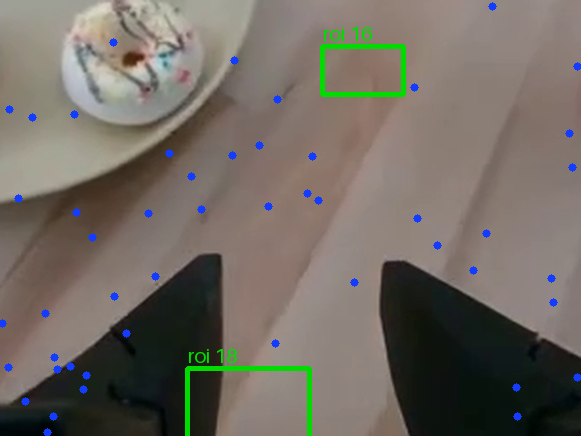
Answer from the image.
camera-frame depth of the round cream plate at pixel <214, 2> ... 24.4cm
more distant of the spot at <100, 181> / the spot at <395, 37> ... the spot at <395, 37>
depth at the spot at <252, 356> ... 23.2cm
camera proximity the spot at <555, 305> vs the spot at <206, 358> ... the spot at <206, 358>
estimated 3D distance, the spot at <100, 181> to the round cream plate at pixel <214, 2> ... 8.5cm
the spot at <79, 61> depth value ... 21.4cm
